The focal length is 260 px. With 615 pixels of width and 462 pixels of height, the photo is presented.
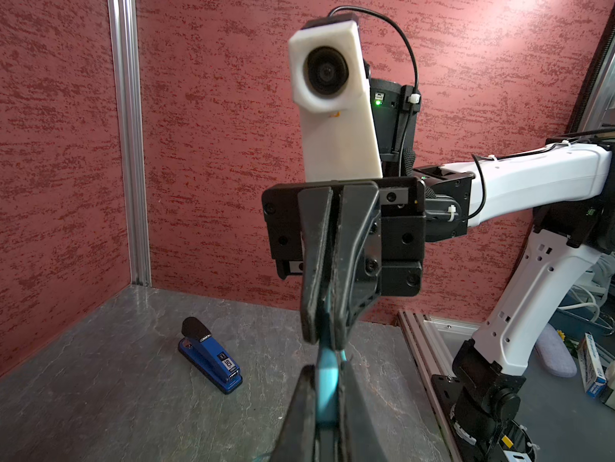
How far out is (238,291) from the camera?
76.0 cm

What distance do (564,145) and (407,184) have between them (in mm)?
292

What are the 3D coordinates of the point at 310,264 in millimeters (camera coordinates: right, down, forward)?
(2, 13, 109)

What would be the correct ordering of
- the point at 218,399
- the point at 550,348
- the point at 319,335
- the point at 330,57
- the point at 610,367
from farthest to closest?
the point at 550,348 → the point at 610,367 → the point at 218,399 → the point at 330,57 → the point at 319,335

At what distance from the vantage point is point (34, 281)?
1.582ft

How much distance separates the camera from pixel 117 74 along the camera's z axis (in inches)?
23.03

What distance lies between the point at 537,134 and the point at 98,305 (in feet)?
3.57

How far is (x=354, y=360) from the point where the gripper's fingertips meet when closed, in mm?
510

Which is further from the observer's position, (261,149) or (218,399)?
(261,149)

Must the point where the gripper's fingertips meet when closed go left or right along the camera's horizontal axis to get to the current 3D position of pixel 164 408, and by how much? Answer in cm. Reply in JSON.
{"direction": "left", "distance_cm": 22.7}

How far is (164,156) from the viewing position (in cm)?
66.1

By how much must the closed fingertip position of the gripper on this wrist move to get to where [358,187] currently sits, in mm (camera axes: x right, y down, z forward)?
(21, -72, 45)

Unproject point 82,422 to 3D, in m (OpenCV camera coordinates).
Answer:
(-0.317, 0.254, 0.391)

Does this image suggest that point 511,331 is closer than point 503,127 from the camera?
Yes

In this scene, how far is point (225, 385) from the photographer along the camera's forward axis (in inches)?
17.86

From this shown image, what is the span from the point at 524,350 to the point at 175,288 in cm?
80.8

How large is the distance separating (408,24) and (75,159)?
0.71 m

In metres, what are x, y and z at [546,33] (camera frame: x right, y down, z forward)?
(0.505, -0.389, 0.508)

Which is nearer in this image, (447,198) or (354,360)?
(447,198)

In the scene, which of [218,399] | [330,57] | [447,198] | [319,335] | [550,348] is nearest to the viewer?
[319,335]

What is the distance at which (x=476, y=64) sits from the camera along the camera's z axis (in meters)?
0.54

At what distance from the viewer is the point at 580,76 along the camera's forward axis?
523mm

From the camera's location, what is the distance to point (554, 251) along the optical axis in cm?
32.1

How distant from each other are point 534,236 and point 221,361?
526mm

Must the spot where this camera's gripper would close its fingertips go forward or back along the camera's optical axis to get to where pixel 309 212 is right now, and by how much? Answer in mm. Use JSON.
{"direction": "forward", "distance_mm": 41}

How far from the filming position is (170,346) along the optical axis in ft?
1.74

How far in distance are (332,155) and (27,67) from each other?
550mm
